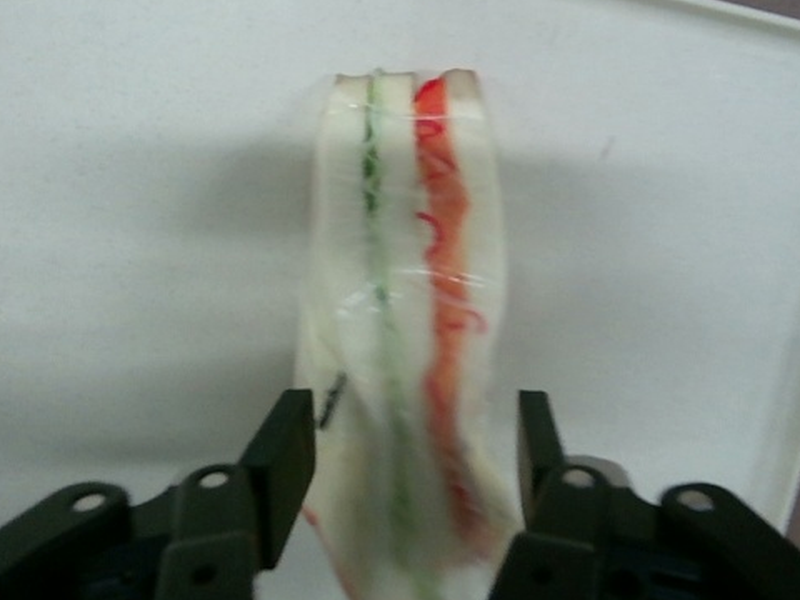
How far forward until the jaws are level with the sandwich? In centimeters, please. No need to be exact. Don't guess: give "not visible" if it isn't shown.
about 2 cm
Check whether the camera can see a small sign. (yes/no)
no
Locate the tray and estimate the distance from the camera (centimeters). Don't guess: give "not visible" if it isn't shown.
(x=130, y=137), 19 cm
